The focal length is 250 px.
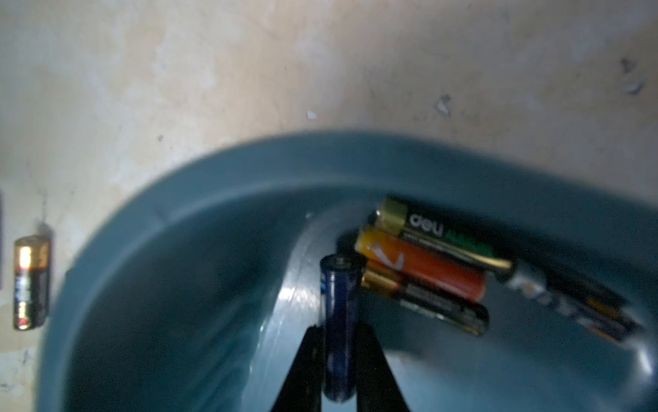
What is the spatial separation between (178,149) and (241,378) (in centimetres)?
9.2

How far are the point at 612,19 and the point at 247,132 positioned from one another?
0.119 m

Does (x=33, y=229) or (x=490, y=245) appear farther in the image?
(x=33, y=229)

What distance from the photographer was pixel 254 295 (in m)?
0.098

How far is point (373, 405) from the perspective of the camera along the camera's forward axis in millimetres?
63

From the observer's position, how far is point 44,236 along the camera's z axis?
4.58 inches

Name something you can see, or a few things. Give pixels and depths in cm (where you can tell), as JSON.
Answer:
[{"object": "dark blue battery", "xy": [338, 289], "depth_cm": 7.7}, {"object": "box wall", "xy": [196, 196]}]

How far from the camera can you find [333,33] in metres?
0.083

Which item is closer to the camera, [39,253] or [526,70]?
[526,70]

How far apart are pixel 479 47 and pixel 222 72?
0.289 ft

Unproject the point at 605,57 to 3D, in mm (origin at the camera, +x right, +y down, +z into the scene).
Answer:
(83, -42, 74)

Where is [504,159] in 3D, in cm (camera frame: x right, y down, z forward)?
(5.8, -1.5, 8.3)

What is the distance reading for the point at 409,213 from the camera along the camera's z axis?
81mm

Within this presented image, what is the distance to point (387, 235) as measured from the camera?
0.083m

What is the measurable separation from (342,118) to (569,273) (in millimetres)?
87

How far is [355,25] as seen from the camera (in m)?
0.082

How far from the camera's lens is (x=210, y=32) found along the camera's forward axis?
89 millimetres
